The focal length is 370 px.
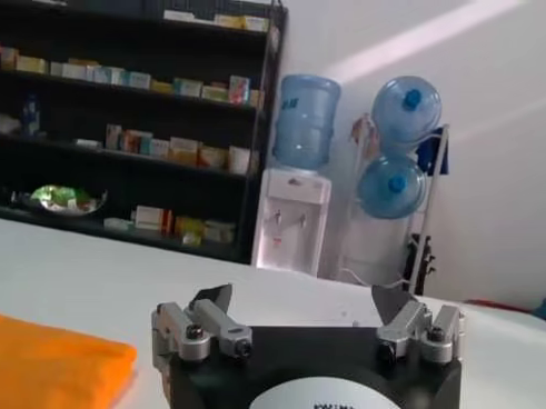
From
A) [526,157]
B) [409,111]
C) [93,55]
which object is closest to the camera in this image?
[409,111]

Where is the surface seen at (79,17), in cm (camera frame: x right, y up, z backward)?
(-92.7, 89.8, -177.0)

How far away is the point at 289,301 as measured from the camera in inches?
21.61

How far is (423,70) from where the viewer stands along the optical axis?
175.3cm

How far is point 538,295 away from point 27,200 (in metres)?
2.706

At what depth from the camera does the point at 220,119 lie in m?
1.902

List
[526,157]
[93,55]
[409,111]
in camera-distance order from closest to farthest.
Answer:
[409,111]
[526,157]
[93,55]

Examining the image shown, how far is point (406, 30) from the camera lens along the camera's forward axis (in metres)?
1.732

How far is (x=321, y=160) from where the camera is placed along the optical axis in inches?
63.94

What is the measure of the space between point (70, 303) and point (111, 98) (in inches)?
69.74

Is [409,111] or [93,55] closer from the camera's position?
[409,111]

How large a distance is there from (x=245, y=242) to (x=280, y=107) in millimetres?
677

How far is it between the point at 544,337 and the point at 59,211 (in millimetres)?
1965

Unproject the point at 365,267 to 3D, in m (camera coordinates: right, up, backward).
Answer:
(0.503, -0.341, -1.961)

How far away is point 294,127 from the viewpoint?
5.210 feet

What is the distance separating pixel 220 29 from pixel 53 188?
1.146m

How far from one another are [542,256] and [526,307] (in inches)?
11.51

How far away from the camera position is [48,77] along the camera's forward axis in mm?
1751

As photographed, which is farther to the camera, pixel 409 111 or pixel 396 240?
pixel 396 240

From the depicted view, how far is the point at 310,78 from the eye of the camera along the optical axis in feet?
5.005

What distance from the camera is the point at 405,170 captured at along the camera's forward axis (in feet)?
4.873

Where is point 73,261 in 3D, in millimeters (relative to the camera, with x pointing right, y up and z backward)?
(-314, -90, -583)

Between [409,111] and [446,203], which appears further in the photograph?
[446,203]
